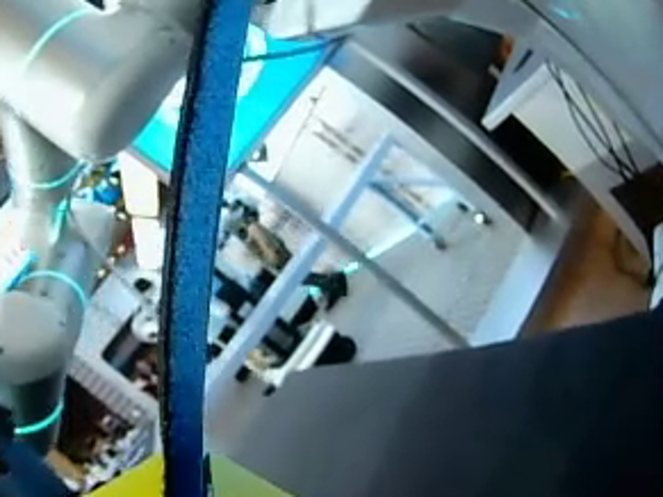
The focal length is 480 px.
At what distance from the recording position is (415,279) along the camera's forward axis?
3.21 m

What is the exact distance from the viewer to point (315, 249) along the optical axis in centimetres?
232.2

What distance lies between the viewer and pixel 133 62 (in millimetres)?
348

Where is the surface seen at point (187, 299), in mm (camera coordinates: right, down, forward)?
(-22, 8, 72)

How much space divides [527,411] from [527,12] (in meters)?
0.43

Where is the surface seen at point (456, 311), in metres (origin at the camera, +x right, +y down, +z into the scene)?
(0.640, 0.299, 2.358)

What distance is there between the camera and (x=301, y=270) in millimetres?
2307

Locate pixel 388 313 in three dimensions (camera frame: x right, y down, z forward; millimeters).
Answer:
(389, 422, 3193)

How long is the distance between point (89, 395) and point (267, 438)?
574.8 cm

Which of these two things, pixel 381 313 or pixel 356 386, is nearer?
pixel 356 386

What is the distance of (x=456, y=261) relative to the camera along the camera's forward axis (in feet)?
9.20

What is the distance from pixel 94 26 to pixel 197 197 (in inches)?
14.39

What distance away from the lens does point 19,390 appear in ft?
1.06

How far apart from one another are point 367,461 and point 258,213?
2.86 metres

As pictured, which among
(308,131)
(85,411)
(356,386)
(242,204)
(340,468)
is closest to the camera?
(340,468)

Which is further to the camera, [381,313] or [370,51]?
[381,313]

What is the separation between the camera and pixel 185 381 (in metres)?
0.07

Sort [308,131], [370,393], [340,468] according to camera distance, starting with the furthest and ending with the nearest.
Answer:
1. [308,131]
2. [370,393]
3. [340,468]

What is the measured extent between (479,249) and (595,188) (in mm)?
1537

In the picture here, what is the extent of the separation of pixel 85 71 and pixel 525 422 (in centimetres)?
42.6

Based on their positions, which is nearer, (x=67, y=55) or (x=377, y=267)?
(x=67, y=55)

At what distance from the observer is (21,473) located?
200 mm

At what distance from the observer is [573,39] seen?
0.49m
